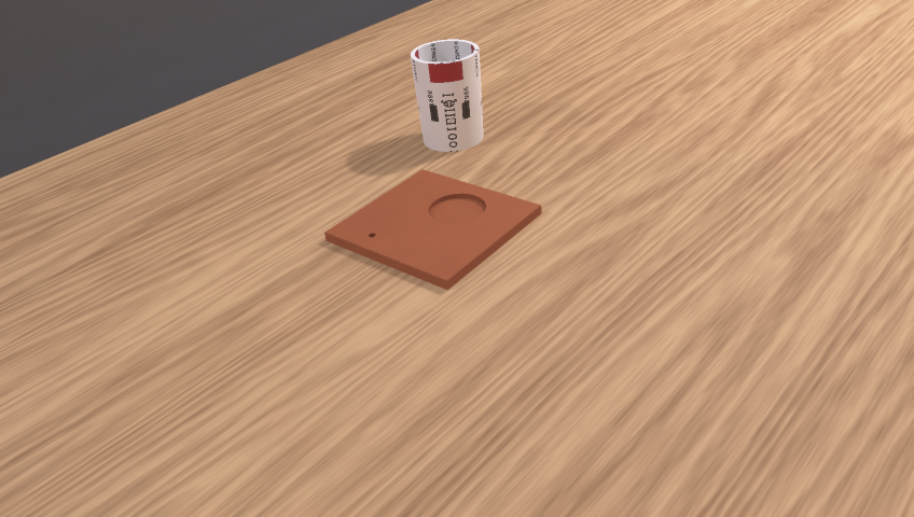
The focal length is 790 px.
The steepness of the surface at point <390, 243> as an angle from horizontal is 0°.
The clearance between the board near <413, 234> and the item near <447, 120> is 4.8 cm.
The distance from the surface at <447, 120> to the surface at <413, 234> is 14.9 cm.
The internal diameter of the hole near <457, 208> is 4.4 cm.
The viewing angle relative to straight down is 56°.
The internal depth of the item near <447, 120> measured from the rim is 7.8 cm.
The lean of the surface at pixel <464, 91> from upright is 1°.
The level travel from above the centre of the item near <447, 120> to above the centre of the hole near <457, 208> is 14.1 cm.
